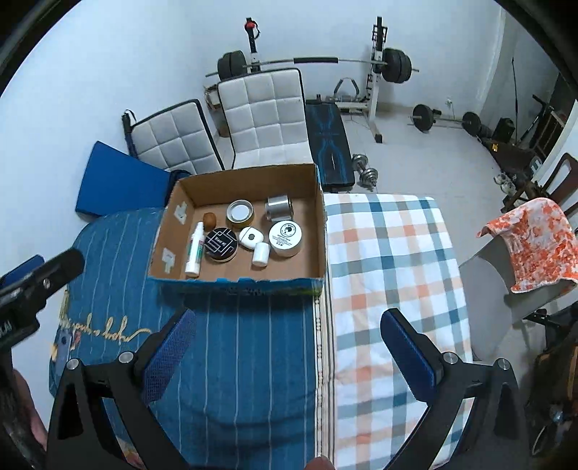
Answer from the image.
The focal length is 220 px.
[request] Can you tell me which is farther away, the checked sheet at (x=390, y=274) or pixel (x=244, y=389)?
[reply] The checked sheet at (x=390, y=274).
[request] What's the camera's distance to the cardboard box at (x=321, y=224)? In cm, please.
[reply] It's 39.6 centimeters away.
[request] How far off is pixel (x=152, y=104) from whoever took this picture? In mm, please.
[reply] 874 millimeters from the camera.
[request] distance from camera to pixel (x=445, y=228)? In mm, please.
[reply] Pixel (x=445, y=228) sits about 450 millimeters away.
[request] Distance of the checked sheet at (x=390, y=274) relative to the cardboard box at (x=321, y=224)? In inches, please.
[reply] The distance is about 7.0 inches.
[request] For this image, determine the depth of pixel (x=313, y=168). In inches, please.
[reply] 17.4 inches, roughly.
